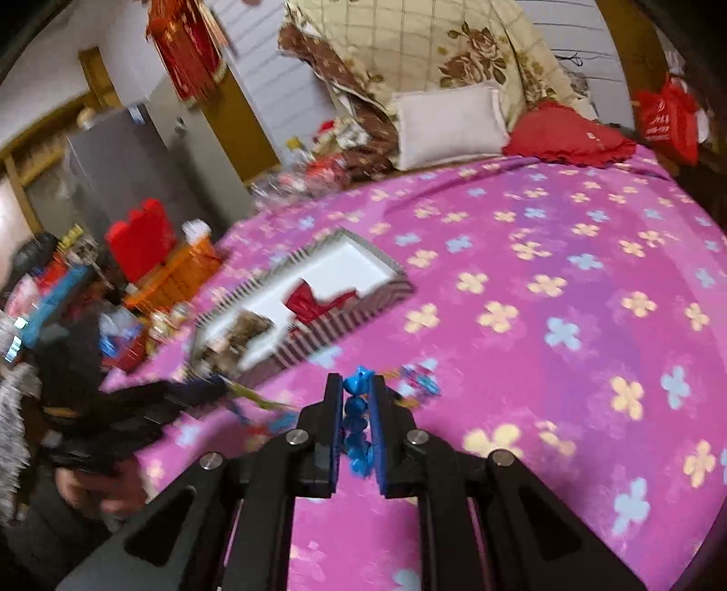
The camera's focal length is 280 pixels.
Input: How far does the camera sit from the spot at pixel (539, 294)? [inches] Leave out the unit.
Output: 9.7
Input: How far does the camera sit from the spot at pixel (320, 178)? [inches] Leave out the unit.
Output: 38.9
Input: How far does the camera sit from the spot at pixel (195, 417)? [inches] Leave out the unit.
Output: 12.3
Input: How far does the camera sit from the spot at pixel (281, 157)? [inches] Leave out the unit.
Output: 52.1
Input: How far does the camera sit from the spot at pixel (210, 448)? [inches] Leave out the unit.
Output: 10.7
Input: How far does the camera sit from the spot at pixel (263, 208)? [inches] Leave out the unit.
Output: 40.4
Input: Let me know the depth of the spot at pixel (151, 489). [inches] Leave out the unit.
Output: 9.6
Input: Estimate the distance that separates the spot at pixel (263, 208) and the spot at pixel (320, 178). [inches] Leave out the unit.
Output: 10.1
